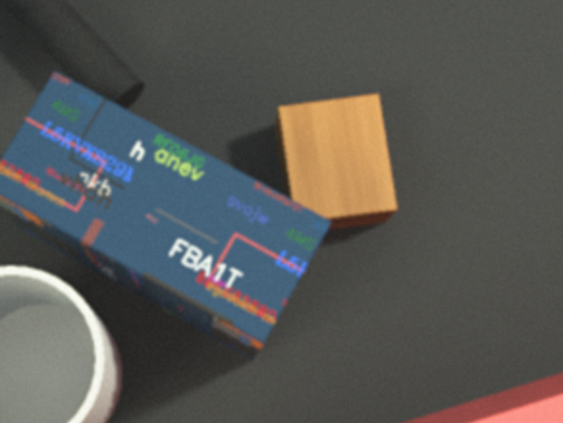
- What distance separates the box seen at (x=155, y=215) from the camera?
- From the lens, the box seen at (x=155, y=215) is about 428 mm away.
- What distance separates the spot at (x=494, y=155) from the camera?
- From the lens, the spot at (x=494, y=155) is about 533 mm away.
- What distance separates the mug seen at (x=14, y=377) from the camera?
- From the lens, the mug seen at (x=14, y=377) is about 487 mm away.
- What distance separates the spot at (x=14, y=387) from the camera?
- From the lens, the spot at (x=14, y=387) is about 486 mm away.
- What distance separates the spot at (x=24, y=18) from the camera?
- From the lens, the spot at (x=24, y=18) is about 511 mm away.
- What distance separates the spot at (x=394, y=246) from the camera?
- From the lens, the spot at (x=394, y=246) is about 520 mm away.
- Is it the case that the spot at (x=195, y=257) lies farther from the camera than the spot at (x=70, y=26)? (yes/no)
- No
